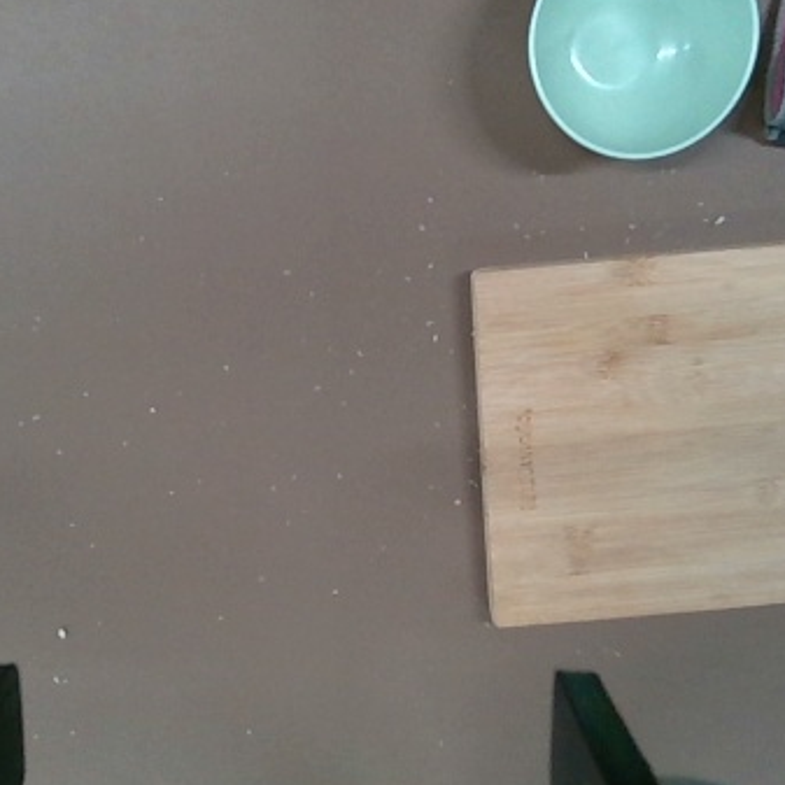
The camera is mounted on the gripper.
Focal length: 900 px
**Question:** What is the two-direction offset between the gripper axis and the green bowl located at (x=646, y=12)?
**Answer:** Right by 174 mm / up by 214 mm.

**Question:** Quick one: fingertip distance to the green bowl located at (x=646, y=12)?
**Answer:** About 448 mm.

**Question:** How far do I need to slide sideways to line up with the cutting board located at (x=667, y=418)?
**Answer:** Right by 207 mm.

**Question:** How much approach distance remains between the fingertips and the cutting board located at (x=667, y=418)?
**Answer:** About 391 mm.

